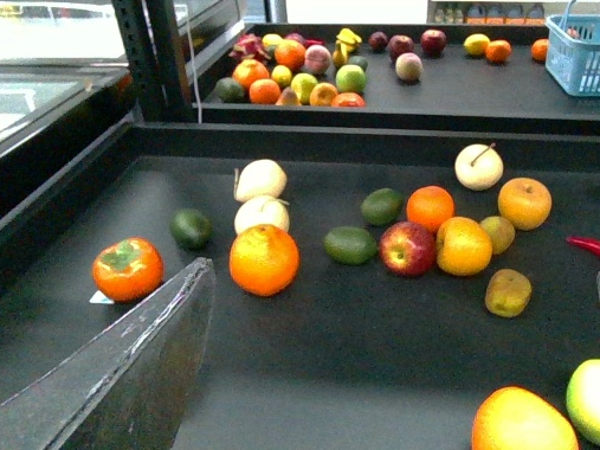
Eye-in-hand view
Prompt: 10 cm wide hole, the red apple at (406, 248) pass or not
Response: yes

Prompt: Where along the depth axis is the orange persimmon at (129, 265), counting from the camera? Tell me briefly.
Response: The camera is separated from the orange persimmon at (129, 265) by 63.1 cm.

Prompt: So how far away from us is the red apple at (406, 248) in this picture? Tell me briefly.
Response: Along the camera's viewing axis, the red apple at (406, 248) is 66.9 cm out.

